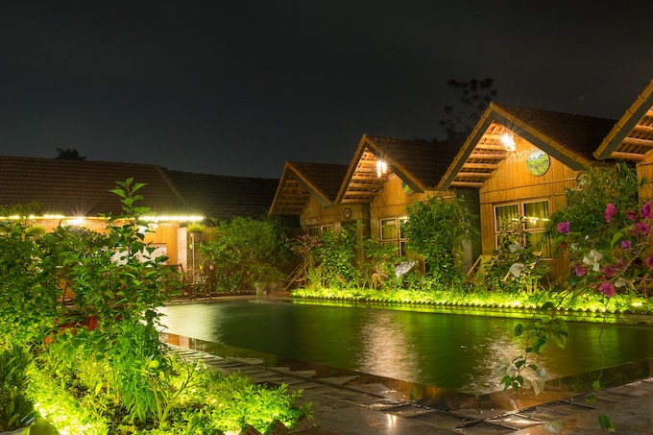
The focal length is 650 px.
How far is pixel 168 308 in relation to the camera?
63.4 ft

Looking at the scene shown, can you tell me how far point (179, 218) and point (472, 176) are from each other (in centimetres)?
1191

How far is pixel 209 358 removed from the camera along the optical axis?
28.7ft

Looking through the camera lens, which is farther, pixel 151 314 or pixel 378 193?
pixel 378 193

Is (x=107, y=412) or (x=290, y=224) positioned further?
(x=290, y=224)

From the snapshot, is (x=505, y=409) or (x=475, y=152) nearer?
(x=505, y=409)

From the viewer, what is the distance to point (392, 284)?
17.9m

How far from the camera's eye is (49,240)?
238 inches

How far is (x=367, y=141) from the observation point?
1967cm

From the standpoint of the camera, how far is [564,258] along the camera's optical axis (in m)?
16.2

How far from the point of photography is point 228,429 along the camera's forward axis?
15.2 feet

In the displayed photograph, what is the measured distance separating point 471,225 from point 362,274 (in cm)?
385

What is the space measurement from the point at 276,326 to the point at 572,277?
35.8 feet

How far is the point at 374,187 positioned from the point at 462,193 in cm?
431

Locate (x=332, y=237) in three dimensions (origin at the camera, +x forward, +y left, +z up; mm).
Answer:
(20464, -199, -642)

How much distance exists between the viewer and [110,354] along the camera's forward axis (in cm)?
481

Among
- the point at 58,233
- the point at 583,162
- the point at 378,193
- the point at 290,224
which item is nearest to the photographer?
the point at 58,233

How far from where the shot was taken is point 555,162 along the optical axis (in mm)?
16336

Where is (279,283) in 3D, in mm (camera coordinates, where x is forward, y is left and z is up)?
(23743, 1713, -2441)

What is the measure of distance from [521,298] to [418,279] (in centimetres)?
371

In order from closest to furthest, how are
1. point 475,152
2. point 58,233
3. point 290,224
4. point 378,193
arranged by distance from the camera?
1. point 58,233
2. point 475,152
3. point 378,193
4. point 290,224

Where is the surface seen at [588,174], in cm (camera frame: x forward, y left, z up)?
(1424, -579, 95)

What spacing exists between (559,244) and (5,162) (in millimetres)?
25276
